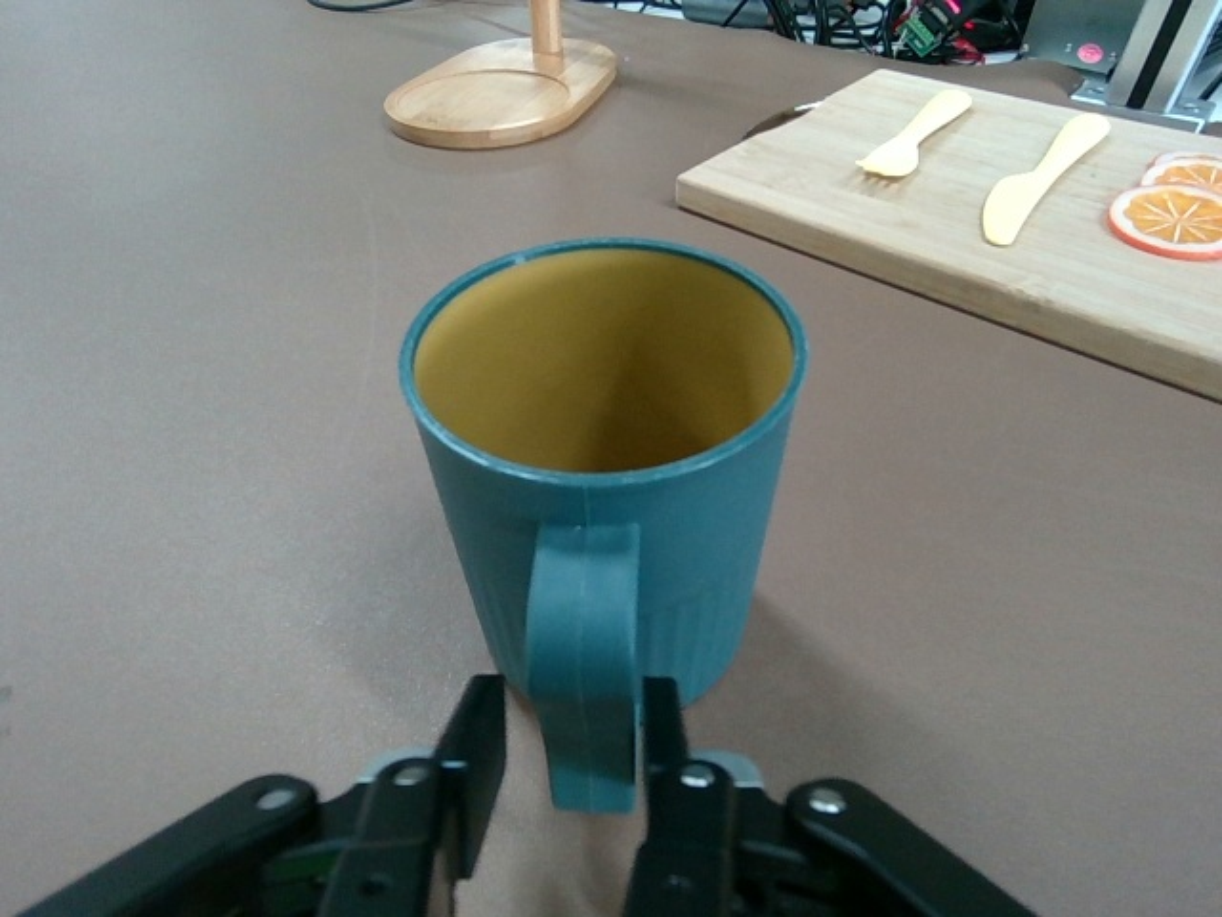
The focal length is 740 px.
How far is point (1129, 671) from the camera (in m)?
0.200
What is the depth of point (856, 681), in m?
0.201
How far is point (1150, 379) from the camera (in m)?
0.291
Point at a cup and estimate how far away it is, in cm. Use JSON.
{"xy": [600, 386], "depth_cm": 20.3}
